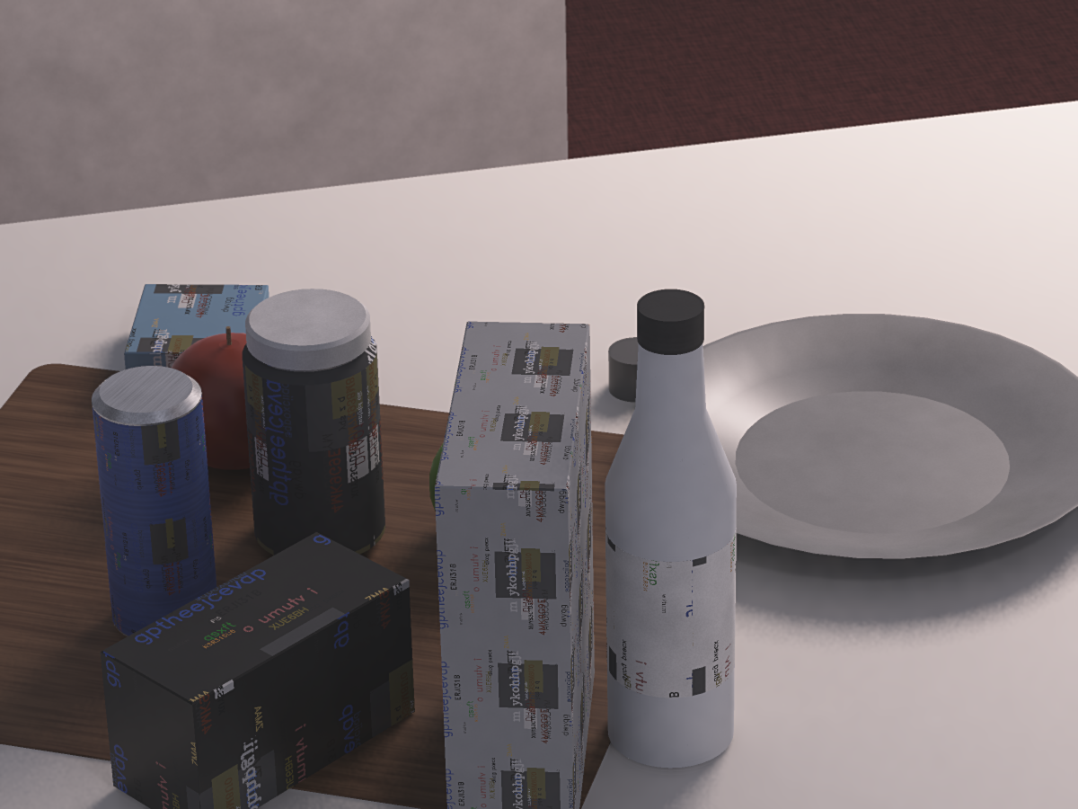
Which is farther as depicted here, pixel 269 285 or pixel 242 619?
pixel 269 285

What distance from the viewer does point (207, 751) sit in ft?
5.286

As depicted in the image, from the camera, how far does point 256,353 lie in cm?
177.6

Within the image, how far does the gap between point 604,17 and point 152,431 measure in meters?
2.310

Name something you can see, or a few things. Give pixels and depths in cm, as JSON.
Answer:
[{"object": "box", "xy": [516, 567], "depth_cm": 153.9}]

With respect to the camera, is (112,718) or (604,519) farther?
(604,519)

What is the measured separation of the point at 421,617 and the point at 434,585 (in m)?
0.029

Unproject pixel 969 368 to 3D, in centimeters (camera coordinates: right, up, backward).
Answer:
(23.7, 2.0, -196.5)

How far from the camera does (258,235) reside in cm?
214.8

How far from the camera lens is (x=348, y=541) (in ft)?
5.968

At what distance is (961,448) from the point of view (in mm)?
1910

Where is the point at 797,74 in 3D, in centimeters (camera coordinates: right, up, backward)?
(27.6, 35.3, -382.1)

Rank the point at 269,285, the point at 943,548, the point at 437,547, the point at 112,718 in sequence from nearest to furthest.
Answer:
the point at 437,547 → the point at 112,718 → the point at 943,548 → the point at 269,285

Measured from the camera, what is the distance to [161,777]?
163.5 cm

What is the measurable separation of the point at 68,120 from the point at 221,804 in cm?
188.6

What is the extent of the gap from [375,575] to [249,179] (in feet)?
6.116

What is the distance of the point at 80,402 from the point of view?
1978 millimetres

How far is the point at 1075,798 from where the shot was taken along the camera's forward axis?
1650 millimetres
